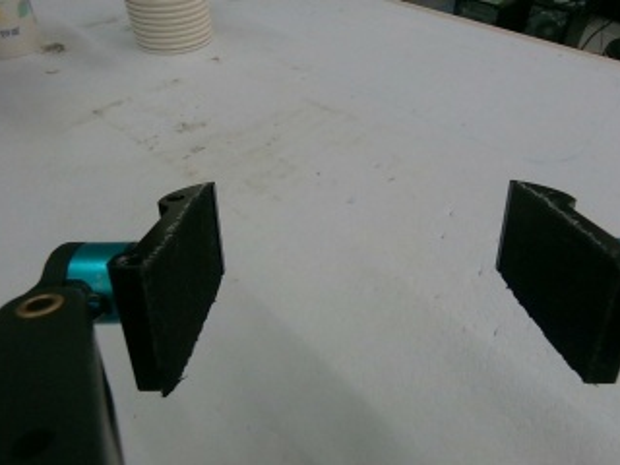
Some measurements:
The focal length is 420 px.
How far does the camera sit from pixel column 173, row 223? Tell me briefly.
88 mm.

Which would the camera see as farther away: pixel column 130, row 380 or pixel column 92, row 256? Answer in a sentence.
It's pixel column 130, row 380.

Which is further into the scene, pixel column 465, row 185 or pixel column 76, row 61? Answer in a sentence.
It's pixel column 76, row 61.

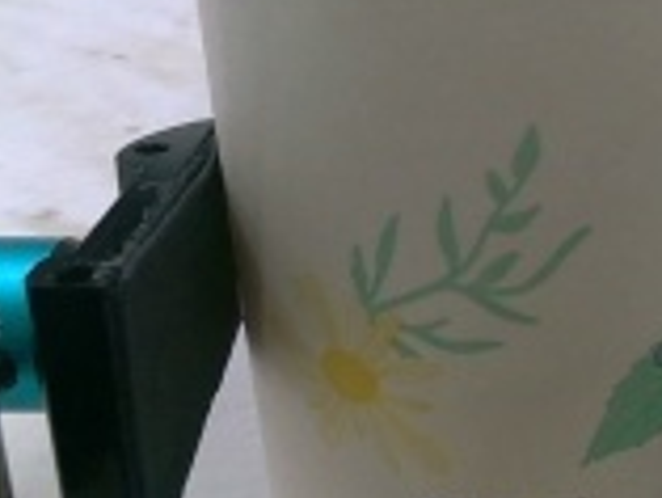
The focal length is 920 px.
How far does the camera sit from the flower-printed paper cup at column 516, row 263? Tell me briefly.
72 mm.

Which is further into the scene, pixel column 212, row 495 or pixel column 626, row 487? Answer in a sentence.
It's pixel column 212, row 495.

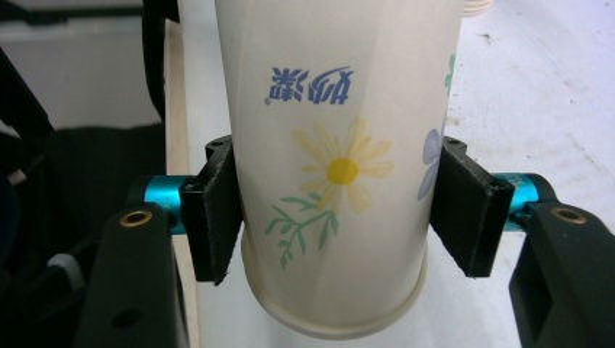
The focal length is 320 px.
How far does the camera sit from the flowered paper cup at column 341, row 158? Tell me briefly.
74 mm.

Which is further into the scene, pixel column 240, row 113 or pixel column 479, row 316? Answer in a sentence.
It's pixel column 479, row 316.

